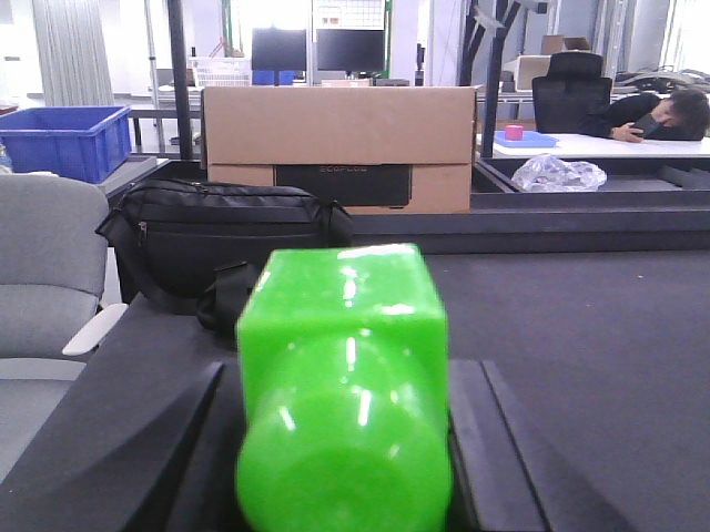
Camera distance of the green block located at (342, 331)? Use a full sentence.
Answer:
The distance from the camera to the green block located at (342, 331) is 8.7 centimeters.
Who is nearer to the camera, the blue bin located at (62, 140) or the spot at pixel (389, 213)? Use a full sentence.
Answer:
Comparing how far the blue bin located at (62, 140) and the spot at pixel (389, 213) are from the camera, the nearer is the spot at pixel (389, 213).
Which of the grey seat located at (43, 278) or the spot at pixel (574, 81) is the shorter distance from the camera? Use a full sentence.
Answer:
In the comparison between the grey seat located at (43, 278) and the spot at pixel (574, 81), the closer to the camera is the grey seat located at (43, 278).
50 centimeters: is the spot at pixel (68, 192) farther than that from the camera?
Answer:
yes
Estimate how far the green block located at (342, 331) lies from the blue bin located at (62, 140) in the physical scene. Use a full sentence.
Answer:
The actual distance between the blue bin located at (62, 140) and the green block located at (342, 331) is close to 153.6 centimeters.
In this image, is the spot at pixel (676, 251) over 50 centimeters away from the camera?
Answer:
yes
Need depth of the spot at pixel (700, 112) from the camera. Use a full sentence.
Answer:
The image puts the spot at pixel (700, 112) at a depth of 231.6 centimeters.
